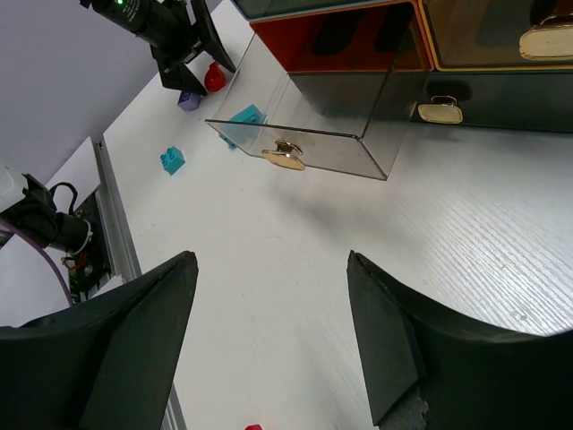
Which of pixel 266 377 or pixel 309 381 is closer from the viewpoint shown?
pixel 309 381

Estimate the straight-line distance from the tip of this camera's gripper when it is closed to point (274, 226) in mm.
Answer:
278

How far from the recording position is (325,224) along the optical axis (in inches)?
15.35

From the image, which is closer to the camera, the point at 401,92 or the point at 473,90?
the point at 401,92

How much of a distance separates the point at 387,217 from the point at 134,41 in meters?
0.68

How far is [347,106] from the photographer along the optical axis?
39.3 centimetres

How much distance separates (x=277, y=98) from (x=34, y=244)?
1.475 ft

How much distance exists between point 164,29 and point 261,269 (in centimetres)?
37.1

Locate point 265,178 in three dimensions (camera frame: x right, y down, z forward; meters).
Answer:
(-0.028, -0.055, 0.465)

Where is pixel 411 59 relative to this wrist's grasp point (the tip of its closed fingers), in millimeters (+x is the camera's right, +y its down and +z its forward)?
(101, -138, 114)

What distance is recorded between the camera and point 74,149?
0.82 meters

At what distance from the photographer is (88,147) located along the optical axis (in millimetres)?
788

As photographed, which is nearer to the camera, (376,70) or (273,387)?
(376,70)

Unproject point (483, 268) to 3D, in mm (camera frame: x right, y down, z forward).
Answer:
(166, 40, 292)

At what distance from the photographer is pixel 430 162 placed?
352 millimetres

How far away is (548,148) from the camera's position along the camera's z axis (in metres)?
0.30

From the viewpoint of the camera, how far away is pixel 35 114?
73.5 cm

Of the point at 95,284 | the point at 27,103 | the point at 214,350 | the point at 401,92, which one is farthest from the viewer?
the point at 27,103

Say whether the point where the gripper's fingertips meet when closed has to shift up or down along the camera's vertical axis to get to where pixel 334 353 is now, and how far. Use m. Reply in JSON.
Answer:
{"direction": "down", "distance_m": 0.109}

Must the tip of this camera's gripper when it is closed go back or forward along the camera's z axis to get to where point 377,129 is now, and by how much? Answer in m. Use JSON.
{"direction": "forward", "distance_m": 0.094}

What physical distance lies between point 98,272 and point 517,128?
0.61m

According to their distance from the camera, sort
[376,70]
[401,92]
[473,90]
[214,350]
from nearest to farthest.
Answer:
[401,92], [473,90], [376,70], [214,350]

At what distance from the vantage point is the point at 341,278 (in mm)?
356

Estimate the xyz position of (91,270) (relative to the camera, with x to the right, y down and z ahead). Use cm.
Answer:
(-32.8, 8.4, 58.6)

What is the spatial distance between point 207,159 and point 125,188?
202 millimetres

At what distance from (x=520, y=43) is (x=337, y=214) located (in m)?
0.22

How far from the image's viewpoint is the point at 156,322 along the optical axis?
103 mm
